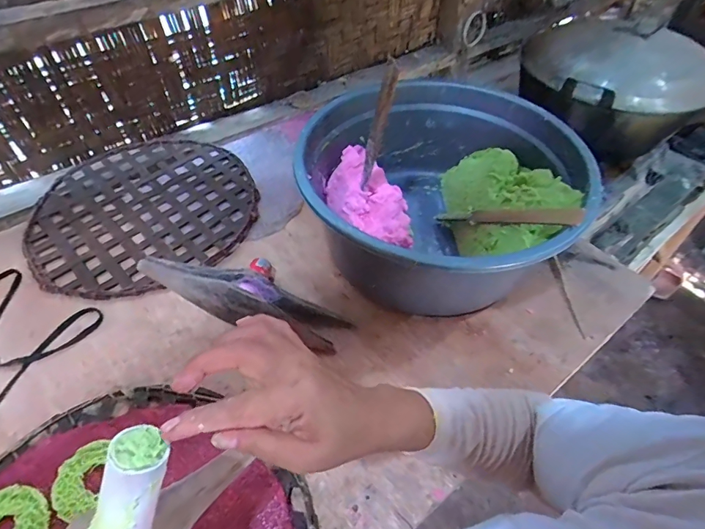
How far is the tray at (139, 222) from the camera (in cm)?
73.6
